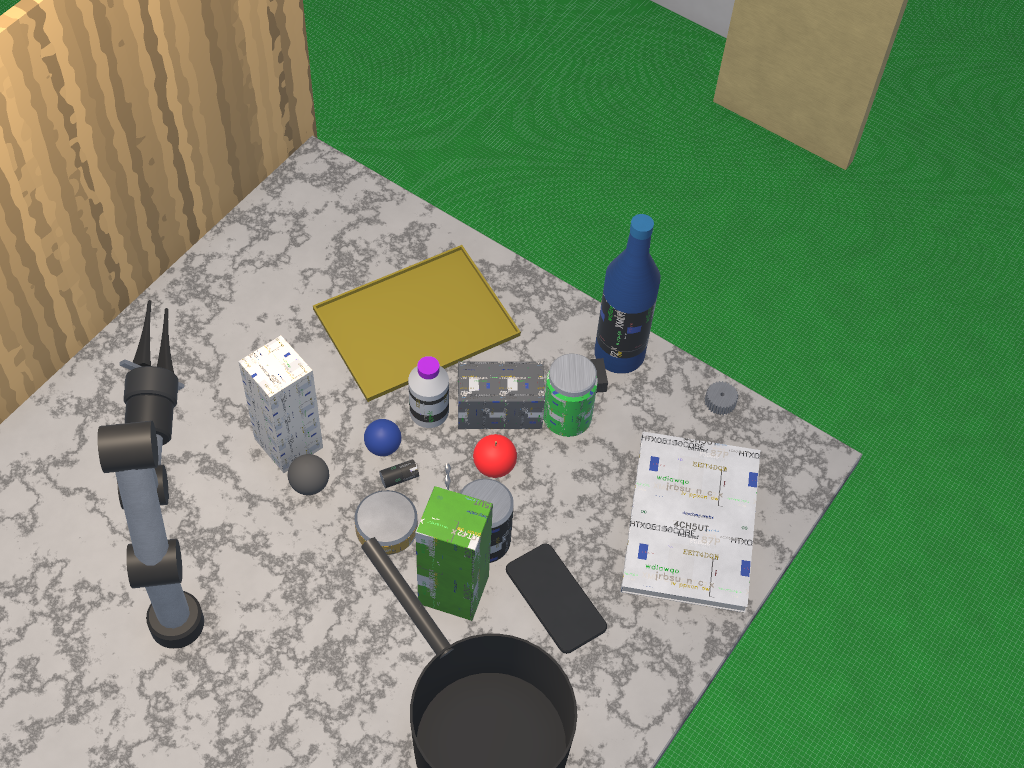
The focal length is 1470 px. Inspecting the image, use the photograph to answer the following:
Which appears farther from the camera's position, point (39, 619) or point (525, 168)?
point (525, 168)

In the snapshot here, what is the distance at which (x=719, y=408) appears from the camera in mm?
2115

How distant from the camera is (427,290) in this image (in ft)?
7.307

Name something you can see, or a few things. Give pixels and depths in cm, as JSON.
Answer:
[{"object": "jar", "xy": [570, 395], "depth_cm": 200.6}]

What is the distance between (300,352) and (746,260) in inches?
57.80

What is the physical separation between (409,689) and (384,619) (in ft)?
0.338

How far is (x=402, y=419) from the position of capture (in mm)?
2103

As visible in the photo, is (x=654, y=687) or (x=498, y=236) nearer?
(x=654, y=687)

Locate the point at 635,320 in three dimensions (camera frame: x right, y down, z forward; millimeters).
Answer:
(172, -89, 2050)

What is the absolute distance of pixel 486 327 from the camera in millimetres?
2194

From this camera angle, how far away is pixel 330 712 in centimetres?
186.0

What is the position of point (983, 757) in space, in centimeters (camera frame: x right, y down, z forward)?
(87.2, 69.1, 271.6)

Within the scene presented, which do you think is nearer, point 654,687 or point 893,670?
point 654,687

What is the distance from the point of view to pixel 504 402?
204.1cm

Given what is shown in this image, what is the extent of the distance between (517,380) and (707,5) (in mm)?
1944

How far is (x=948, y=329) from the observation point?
10.671 ft

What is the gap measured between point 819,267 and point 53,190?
192.8 cm

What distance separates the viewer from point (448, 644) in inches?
70.71
